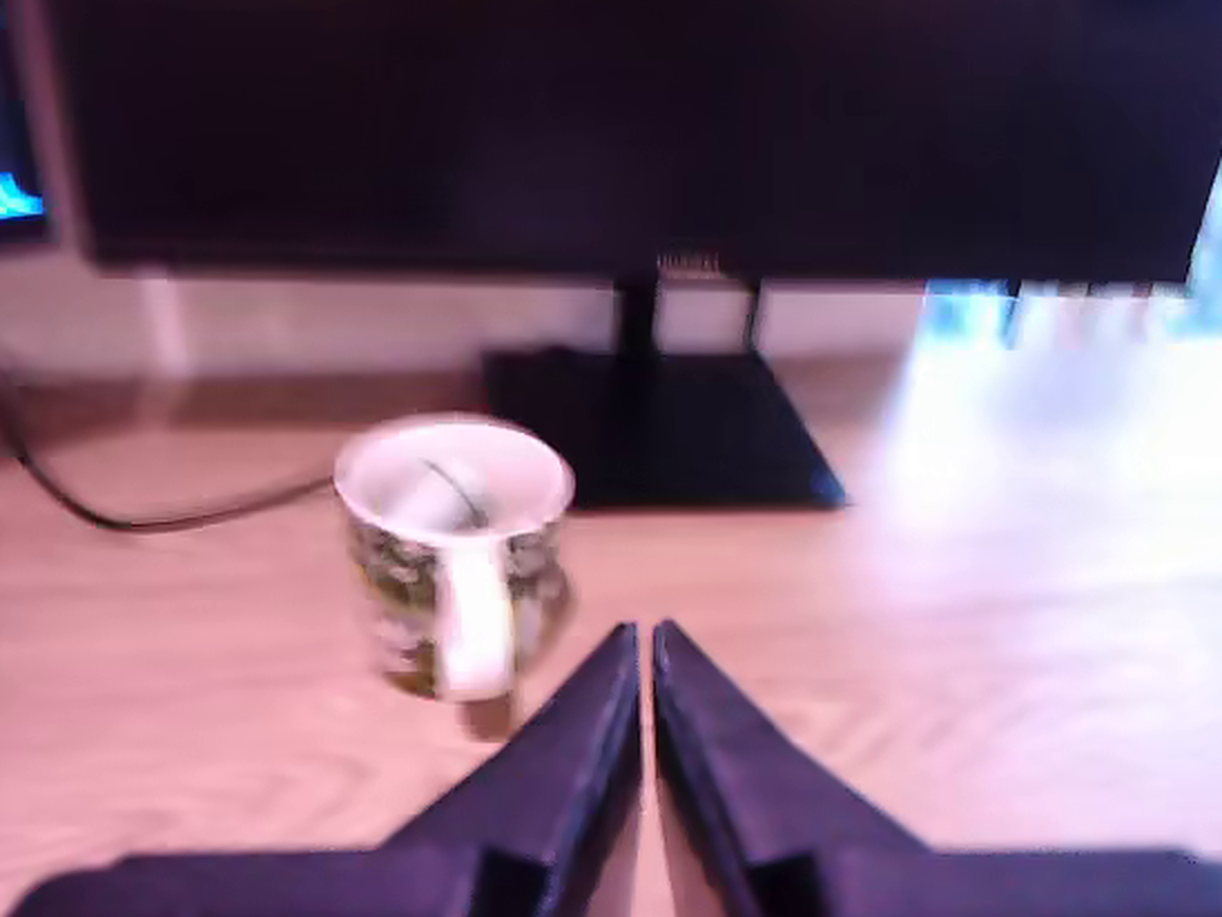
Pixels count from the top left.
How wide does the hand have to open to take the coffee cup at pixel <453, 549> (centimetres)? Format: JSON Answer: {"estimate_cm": 7.1}
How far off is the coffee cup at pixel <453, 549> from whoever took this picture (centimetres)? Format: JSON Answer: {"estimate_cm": 33.7}
